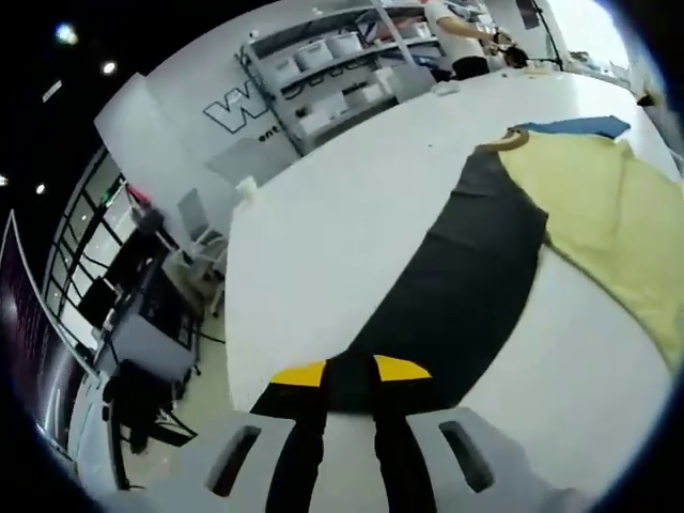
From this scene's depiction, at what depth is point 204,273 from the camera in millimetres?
1476

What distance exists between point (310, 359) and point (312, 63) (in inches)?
87.09

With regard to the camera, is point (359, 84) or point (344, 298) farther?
point (359, 84)

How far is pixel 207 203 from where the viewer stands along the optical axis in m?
1.983

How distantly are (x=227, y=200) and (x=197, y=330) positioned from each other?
1.345 metres

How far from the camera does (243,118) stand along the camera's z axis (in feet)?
6.281

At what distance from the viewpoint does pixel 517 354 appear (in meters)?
0.116

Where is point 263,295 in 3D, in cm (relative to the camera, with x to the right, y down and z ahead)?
(-11.9, 5.7, 30.9)

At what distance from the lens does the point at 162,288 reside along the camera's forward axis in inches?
59.29

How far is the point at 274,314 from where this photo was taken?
0.881ft

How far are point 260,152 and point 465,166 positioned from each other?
1.094 m

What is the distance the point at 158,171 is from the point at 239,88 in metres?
1.208

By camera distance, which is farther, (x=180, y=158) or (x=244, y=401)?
(x=180, y=158)

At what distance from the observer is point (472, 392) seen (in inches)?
4.57

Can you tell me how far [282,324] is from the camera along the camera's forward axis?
9.86 inches

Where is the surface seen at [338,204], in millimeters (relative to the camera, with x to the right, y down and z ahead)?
(-14, -90, 395)

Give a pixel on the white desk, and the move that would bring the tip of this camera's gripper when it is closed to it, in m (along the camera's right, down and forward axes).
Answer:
(321, 235), offset (-0.036, -0.082, 0.225)
